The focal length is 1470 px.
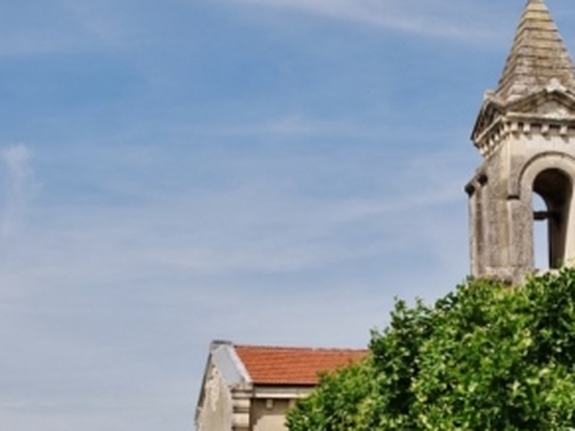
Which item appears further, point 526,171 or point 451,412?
point 526,171

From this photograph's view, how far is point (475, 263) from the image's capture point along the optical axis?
115 feet

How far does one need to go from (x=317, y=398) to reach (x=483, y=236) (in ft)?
21.9

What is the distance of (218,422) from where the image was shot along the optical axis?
4057 centimetres

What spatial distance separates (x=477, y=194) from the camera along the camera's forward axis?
35755 millimetres

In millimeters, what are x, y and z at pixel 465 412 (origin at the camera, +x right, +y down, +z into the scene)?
(3066, 3400, 25263)

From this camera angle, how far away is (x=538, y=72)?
35.3 meters

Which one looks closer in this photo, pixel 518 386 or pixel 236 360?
pixel 518 386

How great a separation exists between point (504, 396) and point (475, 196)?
11.7m

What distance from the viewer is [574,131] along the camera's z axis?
34698mm

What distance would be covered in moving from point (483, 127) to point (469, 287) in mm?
8455

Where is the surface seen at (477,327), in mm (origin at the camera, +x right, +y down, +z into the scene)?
(3449, 2030, 26660)

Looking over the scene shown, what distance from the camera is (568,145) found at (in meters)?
34.7

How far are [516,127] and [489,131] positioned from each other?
107cm

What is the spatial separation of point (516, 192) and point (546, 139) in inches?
59.5

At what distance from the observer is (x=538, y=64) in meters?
35.4

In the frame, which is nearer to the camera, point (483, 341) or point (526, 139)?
point (483, 341)

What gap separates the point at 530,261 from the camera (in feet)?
111

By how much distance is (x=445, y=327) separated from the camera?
89.5 feet

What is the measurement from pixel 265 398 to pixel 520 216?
8682 mm

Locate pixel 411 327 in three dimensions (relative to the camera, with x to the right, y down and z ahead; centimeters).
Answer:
(244, 219, 2891)
